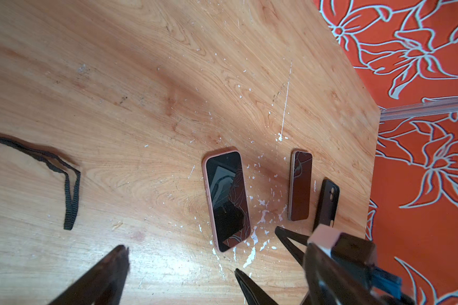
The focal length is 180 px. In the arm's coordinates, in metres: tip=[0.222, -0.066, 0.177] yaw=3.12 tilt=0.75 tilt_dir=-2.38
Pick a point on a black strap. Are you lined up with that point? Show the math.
Black strap: pixel (38, 154)
Where the gripper would land if lowered straight down: (143, 198)
Gap right in the image ≈ -0.102 m
Gap up in the image ≈ 0.053 m
Image right, in the arm's axes = (cos(yaw), sin(yaw)) = (cos(3.12), sin(3.12)) = (-1.000, 0.022)
Image up, in the arm's axes = (-sin(yaw), cos(yaw)) = (-0.022, -1.000)
Move = gap right · image right + gap up · image up = -0.102 · (-1.000, 0.022) + 0.053 · (-0.022, -1.000) = (0.101, -0.055) m
Target = tip + move = (0.222, -0.066) + (0.101, -0.055) = (0.323, -0.121) m
Distance to move = √(0.101² + (-0.055)²) = 0.115 m
Lined up (within 0.02 m)? 0.115 ≥ 0.02, so no
